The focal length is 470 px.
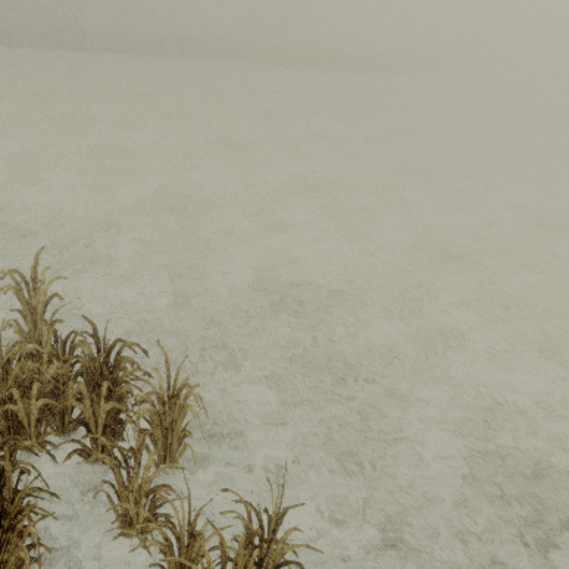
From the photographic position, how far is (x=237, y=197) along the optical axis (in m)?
14.9

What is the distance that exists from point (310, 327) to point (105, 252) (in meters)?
5.05

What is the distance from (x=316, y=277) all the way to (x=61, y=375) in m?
6.80

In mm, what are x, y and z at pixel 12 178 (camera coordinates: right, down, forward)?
(-8355, -3260, 13369)

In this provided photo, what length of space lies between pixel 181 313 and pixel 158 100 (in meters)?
20.8

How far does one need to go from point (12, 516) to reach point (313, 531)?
3425 millimetres

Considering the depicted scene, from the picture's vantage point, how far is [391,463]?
6.87 meters

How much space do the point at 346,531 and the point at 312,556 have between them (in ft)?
1.82

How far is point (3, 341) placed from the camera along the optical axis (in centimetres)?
737

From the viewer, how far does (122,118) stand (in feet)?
70.8

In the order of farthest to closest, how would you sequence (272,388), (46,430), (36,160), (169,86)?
1. (169,86)
2. (36,160)
3. (272,388)
4. (46,430)

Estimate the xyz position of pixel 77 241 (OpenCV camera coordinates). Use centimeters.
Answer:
(-498, -103, 1070)

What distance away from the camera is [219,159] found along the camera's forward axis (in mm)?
18091

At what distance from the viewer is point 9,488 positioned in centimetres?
363

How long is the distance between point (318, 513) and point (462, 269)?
864cm

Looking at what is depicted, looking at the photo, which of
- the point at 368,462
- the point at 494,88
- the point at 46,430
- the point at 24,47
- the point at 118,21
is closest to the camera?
the point at 46,430

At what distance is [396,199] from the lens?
55.9 feet

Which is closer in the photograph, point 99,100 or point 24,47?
point 99,100

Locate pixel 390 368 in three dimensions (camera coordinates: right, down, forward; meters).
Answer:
(1.82, 1.46, 8.73)

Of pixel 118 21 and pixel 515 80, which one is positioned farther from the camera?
pixel 118 21

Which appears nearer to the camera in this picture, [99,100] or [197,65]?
[99,100]

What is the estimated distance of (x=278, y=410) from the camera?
730 cm
